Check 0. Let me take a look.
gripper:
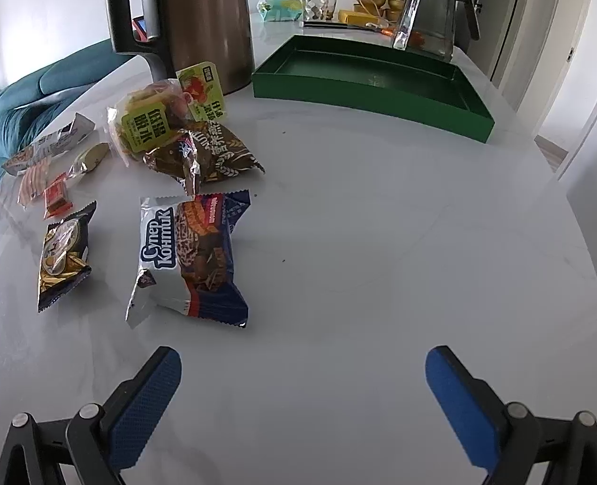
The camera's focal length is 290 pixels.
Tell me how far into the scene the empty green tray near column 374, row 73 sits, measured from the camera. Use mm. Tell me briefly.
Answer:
Approximately 372 mm.
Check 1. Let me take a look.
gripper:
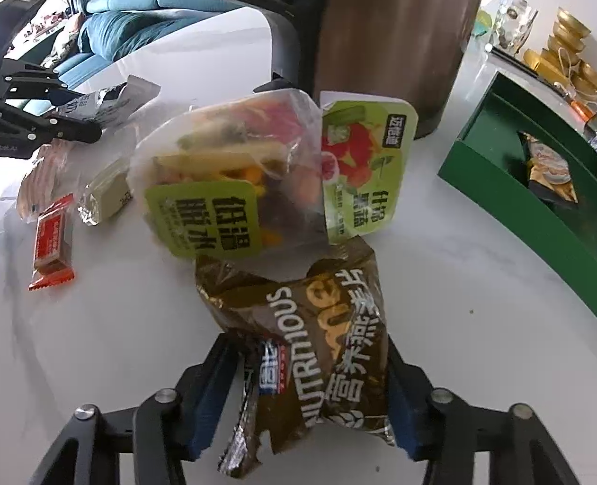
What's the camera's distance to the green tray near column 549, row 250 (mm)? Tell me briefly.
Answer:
131 mm.
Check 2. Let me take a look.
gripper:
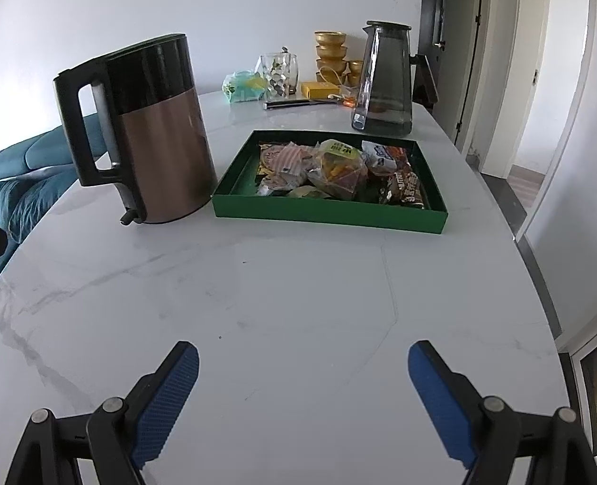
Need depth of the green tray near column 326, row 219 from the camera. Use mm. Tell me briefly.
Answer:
351 mm.
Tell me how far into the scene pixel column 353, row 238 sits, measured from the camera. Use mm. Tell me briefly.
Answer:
About 335 mm from the camera.
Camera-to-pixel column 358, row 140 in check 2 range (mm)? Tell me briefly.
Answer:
Roughly 484 mm.
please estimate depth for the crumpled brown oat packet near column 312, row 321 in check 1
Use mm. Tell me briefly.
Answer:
84 mm from the camera.
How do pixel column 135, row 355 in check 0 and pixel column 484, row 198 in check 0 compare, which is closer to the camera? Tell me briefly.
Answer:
Pixel column 135, row 355 in check 0 is in front.
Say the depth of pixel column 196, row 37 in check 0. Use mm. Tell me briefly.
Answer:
About 240 mm from the camera.
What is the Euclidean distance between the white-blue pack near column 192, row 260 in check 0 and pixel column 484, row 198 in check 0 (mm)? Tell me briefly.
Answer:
I get 245 mm.
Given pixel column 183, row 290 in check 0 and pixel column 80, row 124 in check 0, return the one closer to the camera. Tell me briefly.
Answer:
Pixel column 183, row 290 in check 0 is the nearer one.
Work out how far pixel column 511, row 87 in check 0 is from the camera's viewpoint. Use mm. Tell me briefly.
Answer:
Approximately 1540 mm.
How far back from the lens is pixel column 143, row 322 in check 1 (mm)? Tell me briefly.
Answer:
Close to 116 mm.
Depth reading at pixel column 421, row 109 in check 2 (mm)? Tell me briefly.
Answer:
715 mm, roughly.
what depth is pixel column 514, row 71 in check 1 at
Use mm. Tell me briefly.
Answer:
Approximately 324 mm.
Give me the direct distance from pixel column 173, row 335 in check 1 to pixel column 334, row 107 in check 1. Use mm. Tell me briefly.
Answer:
About 112 mm apart.
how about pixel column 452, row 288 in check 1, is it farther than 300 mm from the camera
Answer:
nope
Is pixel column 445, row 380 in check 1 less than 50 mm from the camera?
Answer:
nope
